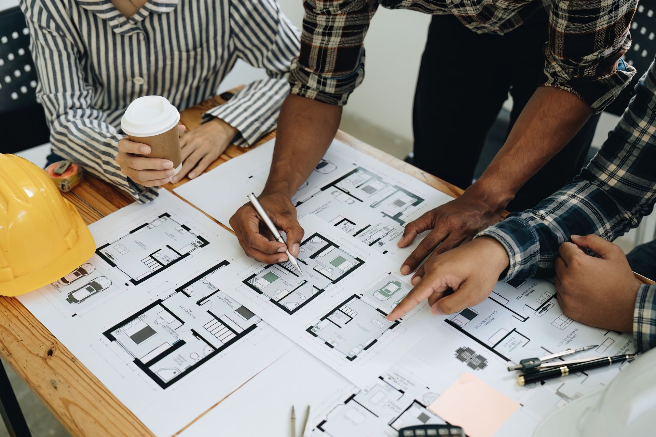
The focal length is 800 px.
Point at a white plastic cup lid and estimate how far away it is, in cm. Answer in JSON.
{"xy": [149, 116], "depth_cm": 115.6}
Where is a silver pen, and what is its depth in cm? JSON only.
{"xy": [272, 228], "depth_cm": 120.7}
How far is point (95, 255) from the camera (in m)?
1.217
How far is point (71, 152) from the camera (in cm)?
138.5
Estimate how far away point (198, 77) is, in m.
1.600
